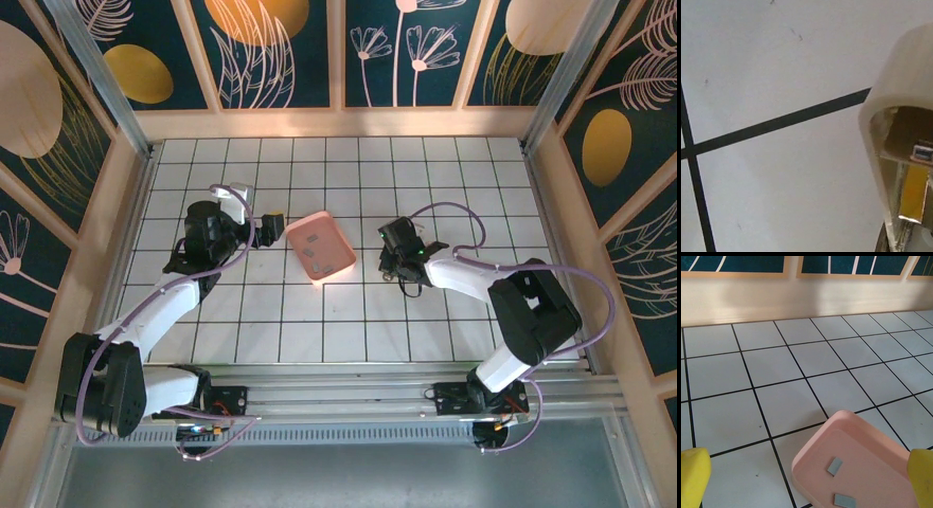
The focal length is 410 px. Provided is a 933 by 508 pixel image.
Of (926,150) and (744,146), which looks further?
(744,146)

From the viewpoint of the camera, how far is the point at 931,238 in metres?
0.094

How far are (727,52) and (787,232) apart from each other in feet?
0.217

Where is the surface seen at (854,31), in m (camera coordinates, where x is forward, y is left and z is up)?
(0.133, -0.015, 0.030)

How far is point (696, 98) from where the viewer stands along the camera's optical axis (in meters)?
0.158

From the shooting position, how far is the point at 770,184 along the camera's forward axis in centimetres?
14.2

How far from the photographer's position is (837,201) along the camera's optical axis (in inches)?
5.13

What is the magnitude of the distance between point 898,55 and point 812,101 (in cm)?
7.9

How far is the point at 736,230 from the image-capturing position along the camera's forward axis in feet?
0.479

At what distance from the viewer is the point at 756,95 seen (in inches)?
5.78

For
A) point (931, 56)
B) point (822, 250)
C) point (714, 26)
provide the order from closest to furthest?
point (931, 56) → point (822, 250) → point (714, 26)

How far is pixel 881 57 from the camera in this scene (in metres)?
0.128

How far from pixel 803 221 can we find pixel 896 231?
5.2 centimetres

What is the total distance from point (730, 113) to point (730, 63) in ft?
0.058

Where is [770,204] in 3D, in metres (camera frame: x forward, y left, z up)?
(0.141, 0.012, -0.026)

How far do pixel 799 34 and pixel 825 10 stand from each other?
0.012 meters

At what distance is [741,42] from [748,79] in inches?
0.54

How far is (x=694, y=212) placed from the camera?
15.4 cm

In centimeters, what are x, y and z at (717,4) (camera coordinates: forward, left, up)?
(15.7, 3.1, 4.3)

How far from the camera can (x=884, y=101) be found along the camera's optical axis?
5.6 cm

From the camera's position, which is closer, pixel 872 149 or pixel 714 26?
pixel 872 149

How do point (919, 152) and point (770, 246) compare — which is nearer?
point (919, 152)

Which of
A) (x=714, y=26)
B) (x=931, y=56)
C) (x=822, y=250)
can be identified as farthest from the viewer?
(x=714, y=26)
